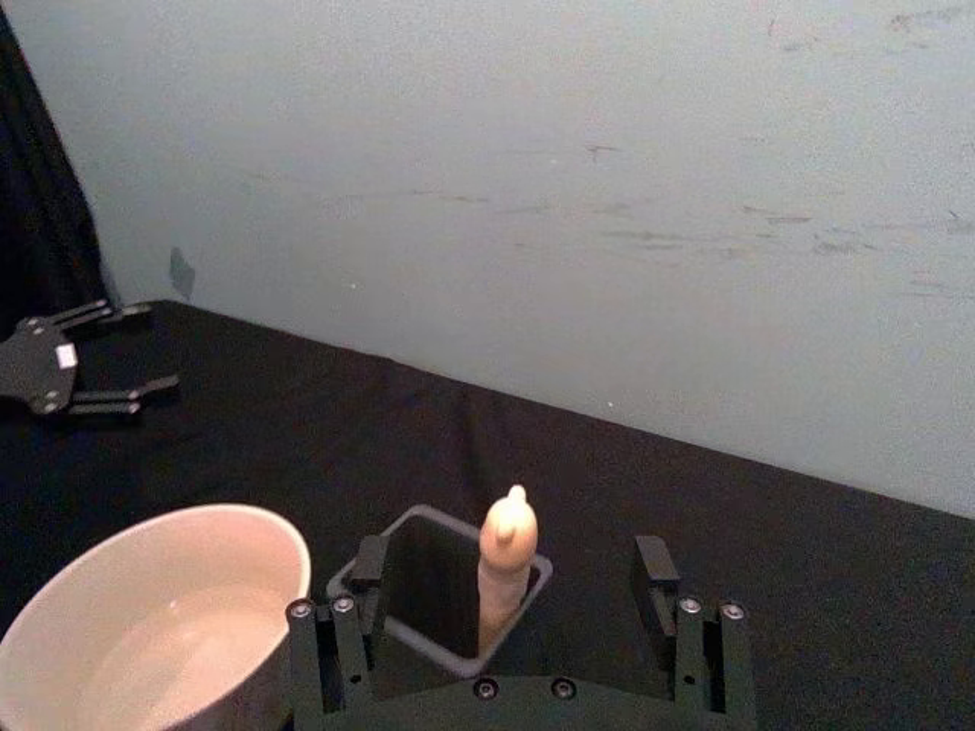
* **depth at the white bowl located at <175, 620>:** 32.6 cm
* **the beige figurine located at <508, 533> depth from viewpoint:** 16.7 cm
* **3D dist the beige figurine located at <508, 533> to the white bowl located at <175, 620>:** 25.4 cm
